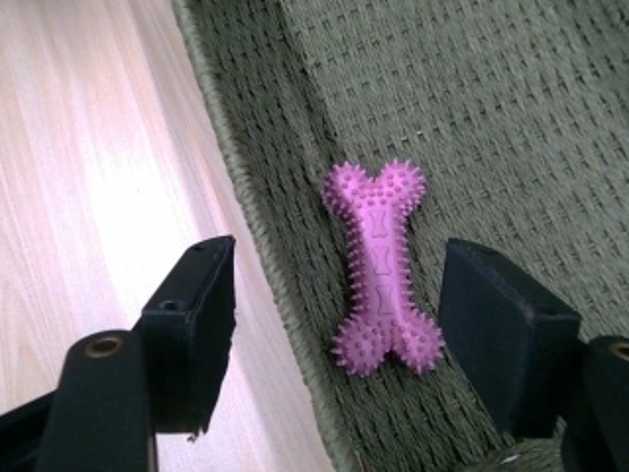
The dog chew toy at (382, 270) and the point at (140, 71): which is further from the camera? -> the point at (140, 71)
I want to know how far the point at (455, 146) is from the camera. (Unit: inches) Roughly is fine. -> roughly 11 inches
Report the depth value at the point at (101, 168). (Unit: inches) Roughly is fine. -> roughly 11 inches
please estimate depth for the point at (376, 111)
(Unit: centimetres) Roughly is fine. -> roughly 28 centimetres
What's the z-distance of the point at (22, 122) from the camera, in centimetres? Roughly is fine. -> roughly 29 centimetres
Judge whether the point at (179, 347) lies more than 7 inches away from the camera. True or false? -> false
